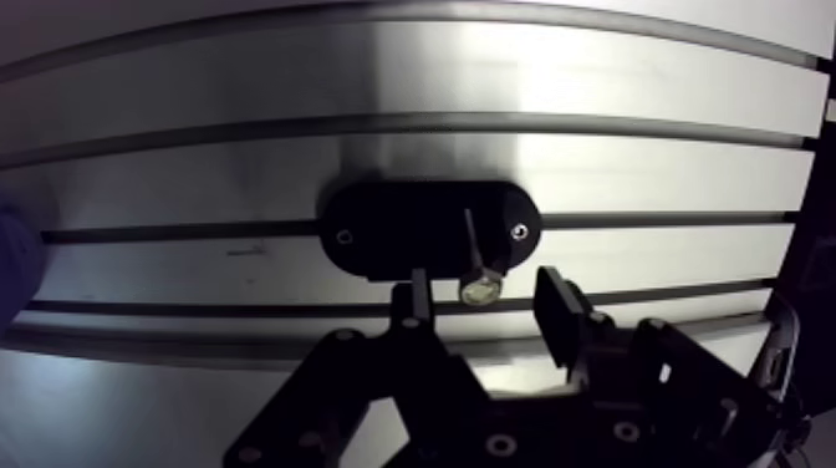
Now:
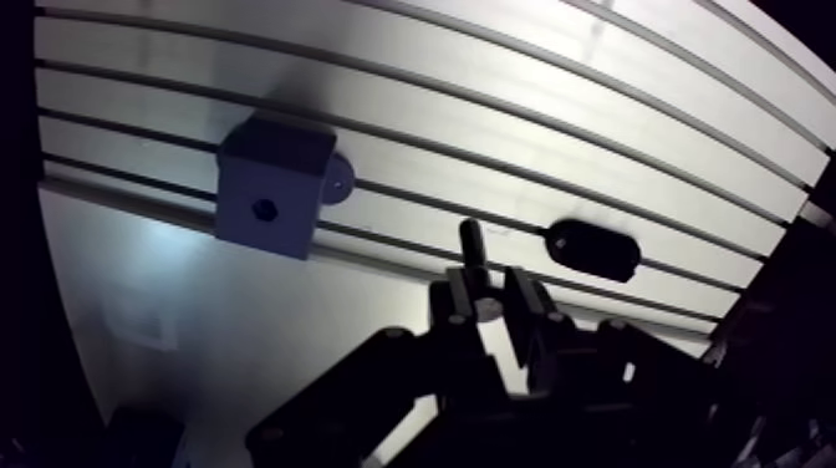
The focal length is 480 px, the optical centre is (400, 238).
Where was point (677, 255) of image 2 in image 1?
[633, 187]
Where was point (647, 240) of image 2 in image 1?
[548, 176]
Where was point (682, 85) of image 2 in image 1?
out of view
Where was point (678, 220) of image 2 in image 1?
[596, 113]
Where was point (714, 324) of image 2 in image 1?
[767, 290]
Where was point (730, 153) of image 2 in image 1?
out of view
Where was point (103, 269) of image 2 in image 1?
out of view
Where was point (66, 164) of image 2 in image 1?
out of view
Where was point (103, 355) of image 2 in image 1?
out of view
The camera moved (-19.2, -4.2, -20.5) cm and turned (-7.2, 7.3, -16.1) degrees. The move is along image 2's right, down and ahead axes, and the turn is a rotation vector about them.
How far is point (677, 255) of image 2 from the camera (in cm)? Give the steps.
Same point in image 1: (633, 187)
Lens distortion: too large to triangulate
Depth by eye ~ 43.8 cm
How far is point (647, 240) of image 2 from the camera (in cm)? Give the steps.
Same point in image 1: (548, 176)
Lens distortion: too large to triangulate
Depth by eye ~ 42.8 cm
